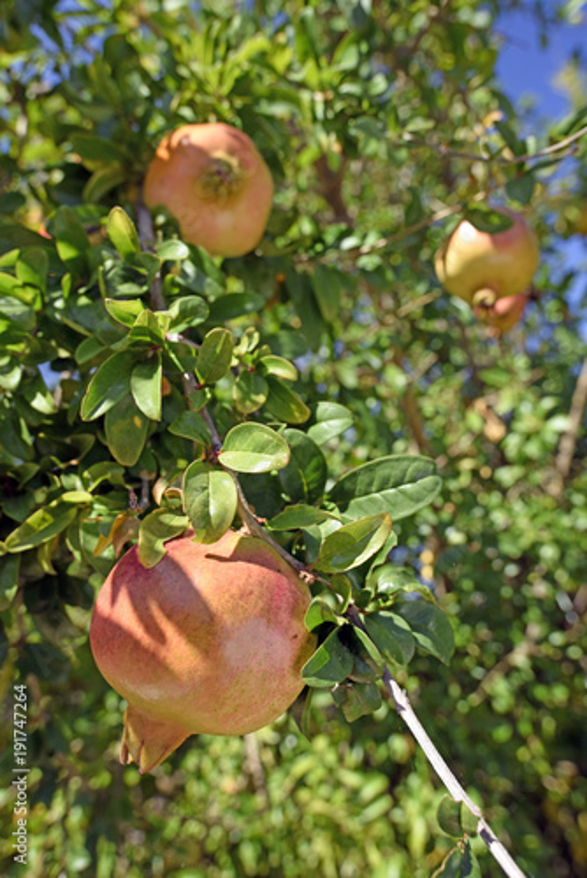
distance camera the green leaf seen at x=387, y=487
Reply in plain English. The depth is 36.2 centimeters.
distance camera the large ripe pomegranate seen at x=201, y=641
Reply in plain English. The depth is 29.7 centimeters.
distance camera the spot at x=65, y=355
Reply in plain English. The depth is 42.3 centimeters.
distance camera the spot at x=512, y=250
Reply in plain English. The depth is 52.1 centimeters.
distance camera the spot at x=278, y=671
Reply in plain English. The depth is 30.5 centimeters.
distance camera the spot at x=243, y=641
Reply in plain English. The depth is 29.9 centimeters.
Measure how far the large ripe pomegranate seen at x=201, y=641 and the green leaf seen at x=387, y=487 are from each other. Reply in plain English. It's about 11.0 centimeters.
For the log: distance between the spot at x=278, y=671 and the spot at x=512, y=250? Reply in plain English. Best guess: 32.7 centimeters.
